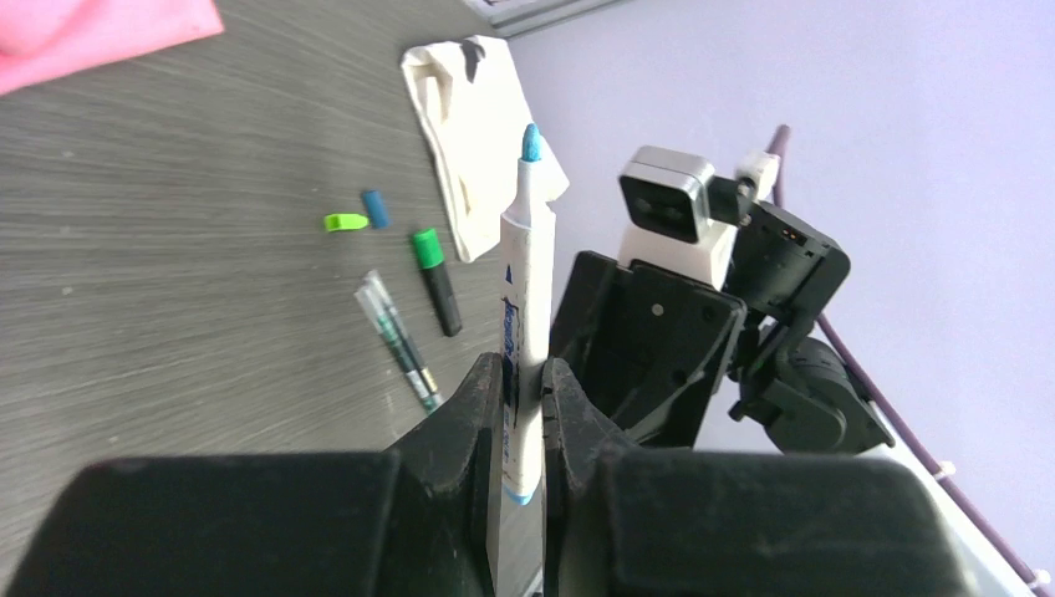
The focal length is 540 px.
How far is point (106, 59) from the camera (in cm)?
25.6
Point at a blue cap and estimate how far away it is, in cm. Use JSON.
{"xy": [371, 195], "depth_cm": 43.6}
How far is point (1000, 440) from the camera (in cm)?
63.0
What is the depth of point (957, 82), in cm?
61.4
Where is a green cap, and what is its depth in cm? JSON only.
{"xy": [427, 243], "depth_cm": 49.1}
